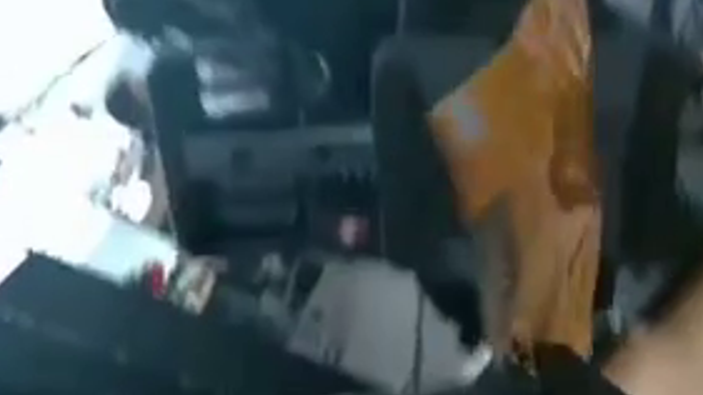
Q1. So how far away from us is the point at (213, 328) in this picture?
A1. Roughly 351.9cm.

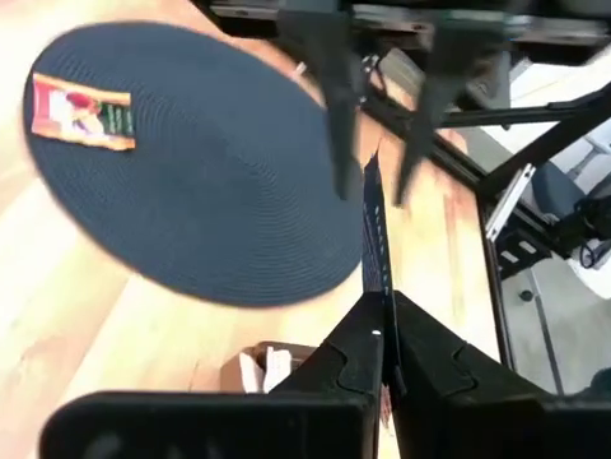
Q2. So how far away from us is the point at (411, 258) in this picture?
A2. Roughly 55.9cm.

